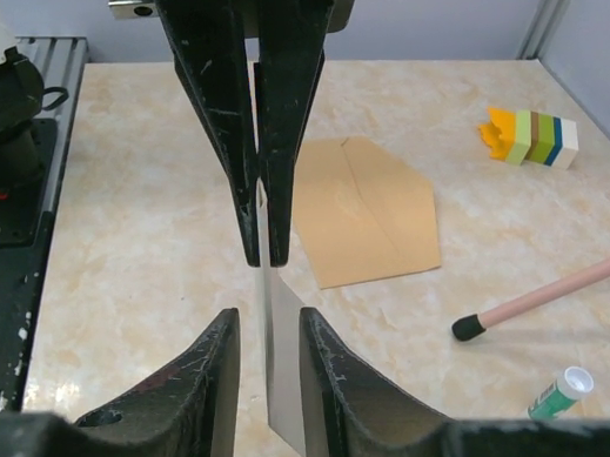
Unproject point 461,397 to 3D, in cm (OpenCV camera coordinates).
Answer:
(13.0, 14.1, 42.1)

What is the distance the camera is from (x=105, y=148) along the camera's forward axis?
58.8 centimetres

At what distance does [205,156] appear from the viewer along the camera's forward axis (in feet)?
1.954

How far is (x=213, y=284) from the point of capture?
0.472m

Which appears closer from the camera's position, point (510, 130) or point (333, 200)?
point (333, 200)

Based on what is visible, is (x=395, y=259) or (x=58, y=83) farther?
(x=58, y=83)

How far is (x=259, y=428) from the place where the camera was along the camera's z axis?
384 mm

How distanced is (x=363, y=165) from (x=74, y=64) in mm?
429

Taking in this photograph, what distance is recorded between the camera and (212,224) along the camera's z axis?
52.3cm

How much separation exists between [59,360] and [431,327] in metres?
0.325

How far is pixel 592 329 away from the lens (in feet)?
1.596

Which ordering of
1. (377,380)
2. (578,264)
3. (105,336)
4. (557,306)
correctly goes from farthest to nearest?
(578,264), (557,306), (105,336), (377,380)

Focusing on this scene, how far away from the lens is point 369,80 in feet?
2.464

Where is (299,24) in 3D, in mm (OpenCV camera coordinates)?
(-1, -46, 117)

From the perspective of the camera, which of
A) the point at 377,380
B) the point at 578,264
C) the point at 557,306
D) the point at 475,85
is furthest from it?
the point at 475,85

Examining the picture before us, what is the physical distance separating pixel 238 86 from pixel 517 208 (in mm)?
537

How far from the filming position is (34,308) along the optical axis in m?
0.434

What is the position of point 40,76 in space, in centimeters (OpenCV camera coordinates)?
(-24.3, -13.9, 46.1)

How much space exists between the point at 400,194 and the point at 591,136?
0.325 metres

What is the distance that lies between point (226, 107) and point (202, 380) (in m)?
0.070

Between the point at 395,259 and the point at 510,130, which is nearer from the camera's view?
the point at 395,259

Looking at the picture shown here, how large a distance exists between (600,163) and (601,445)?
29.24 inches

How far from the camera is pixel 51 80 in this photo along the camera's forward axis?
66.4 centimetres
